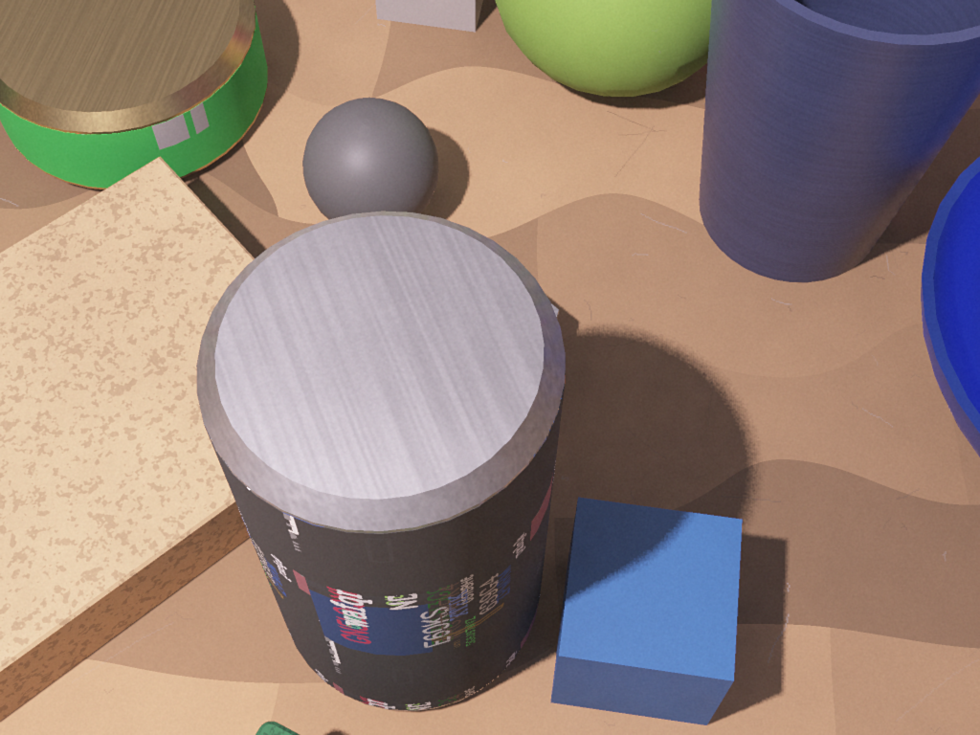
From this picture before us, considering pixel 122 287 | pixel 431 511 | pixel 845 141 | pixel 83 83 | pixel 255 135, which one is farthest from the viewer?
pixel 255 135

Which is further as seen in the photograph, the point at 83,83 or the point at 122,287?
the point at 83,83

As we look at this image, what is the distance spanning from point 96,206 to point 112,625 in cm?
11.9

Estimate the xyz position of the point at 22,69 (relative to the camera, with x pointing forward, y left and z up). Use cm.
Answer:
(37.3, 13.6, 8.7)

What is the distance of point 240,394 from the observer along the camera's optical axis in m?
0.22

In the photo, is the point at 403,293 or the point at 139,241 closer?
the point at 403,293

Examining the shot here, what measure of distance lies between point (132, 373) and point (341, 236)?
0.12m

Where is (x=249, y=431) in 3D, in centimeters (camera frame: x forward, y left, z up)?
(21.7, 4.1, -1.1)

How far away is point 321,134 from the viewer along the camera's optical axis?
361 millimetres

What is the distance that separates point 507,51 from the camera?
42.4 centimetres

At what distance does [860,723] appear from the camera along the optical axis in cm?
31.5

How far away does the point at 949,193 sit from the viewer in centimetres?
34.1

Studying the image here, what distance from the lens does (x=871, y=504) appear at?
0.34 m

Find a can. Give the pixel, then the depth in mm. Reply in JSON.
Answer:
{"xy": [390, 447], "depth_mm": 216}

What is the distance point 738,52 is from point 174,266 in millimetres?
160

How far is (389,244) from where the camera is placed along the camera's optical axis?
0.24 metres

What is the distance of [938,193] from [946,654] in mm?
148

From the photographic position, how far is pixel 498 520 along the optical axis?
0.746 feet
